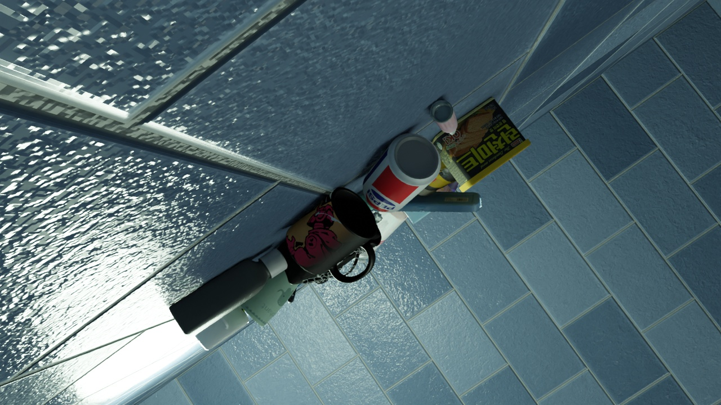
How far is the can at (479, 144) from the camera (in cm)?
86.9
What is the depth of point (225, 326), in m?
0.884
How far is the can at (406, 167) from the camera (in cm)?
68.9
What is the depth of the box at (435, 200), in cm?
102.2
